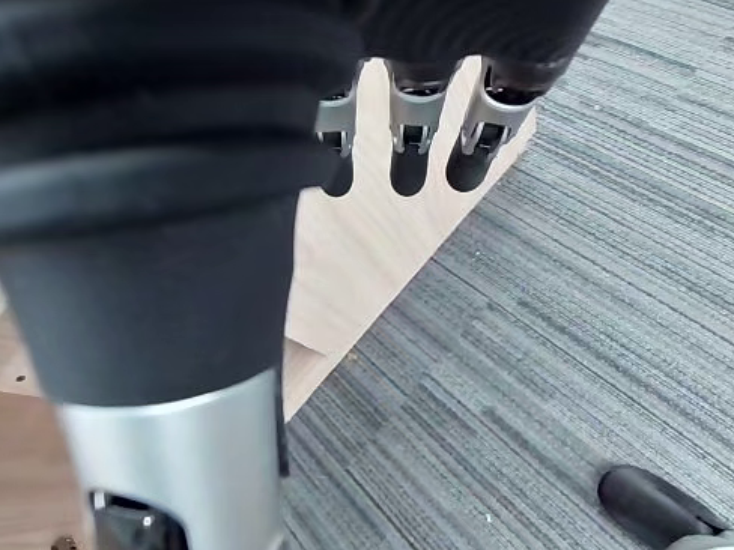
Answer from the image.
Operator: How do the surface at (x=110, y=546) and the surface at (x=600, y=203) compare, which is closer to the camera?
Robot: The surface at (x=110, y=546)
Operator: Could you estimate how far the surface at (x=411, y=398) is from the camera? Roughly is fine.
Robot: Approximately 650 millimeters
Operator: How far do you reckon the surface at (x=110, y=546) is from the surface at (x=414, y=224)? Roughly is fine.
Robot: Approximately 599 millimeters
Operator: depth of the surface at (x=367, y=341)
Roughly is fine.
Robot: Approximately 705 millimeters
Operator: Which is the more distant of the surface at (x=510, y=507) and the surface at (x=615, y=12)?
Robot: The surface at (x=615, y=12)
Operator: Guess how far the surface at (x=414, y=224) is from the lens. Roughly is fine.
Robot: Approximately 639 millimeters
